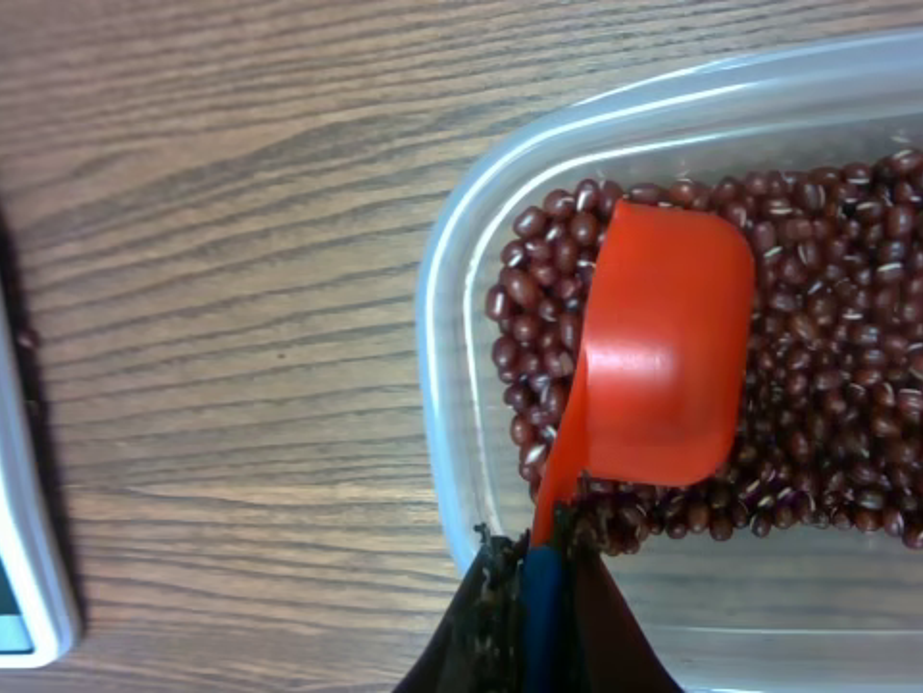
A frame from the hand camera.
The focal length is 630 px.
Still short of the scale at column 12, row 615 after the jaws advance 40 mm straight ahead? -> yes
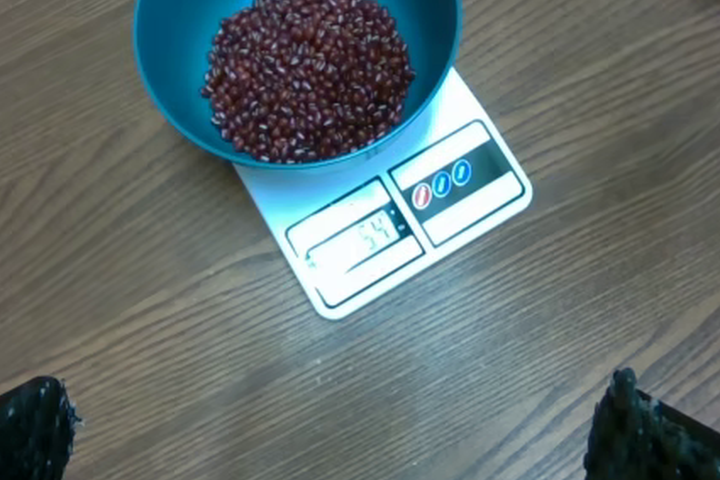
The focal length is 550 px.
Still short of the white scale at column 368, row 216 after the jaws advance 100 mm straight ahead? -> yes
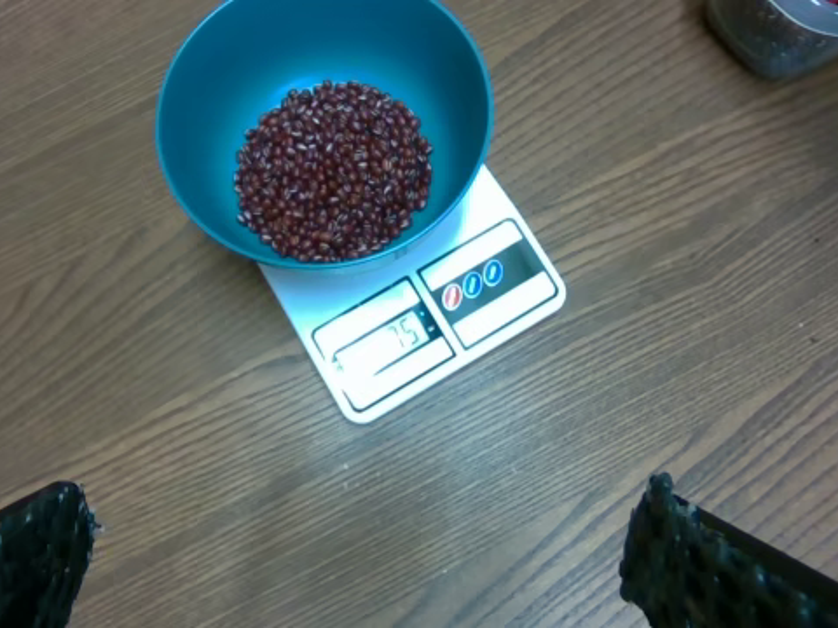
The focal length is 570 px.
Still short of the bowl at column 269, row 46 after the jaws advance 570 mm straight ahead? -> no
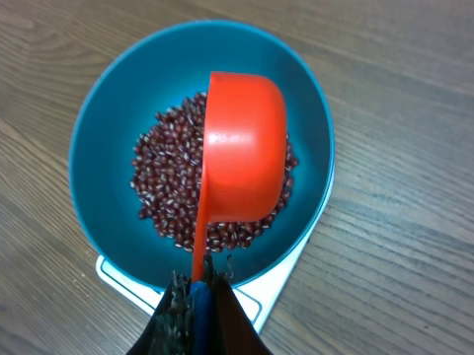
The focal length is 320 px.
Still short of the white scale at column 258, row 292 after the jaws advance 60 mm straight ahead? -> yes
